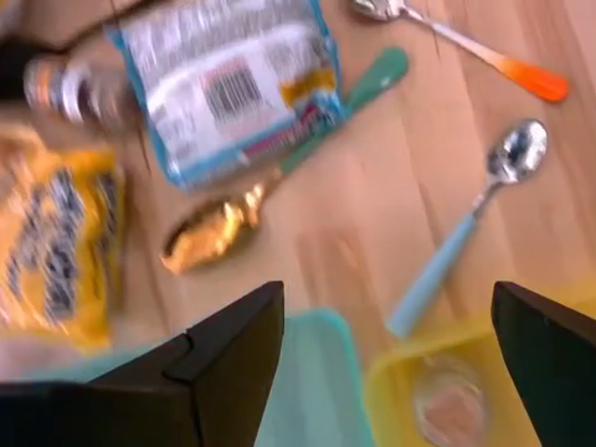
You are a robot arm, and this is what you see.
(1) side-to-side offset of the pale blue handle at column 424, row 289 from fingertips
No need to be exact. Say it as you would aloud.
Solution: Right three centimetres
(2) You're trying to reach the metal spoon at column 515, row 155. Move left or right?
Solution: Right
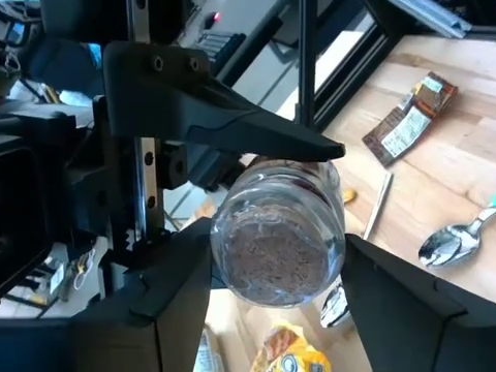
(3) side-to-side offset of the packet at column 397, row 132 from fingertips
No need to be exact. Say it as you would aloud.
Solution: Right nineteen centimetres
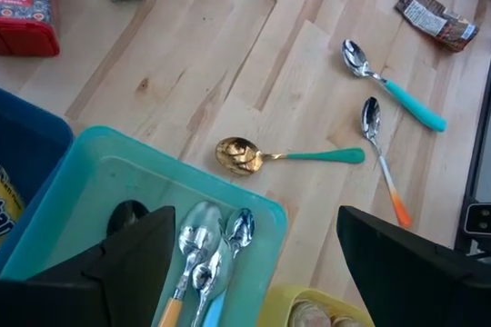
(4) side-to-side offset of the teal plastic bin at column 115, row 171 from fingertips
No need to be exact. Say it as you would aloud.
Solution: Left twelve centimetres
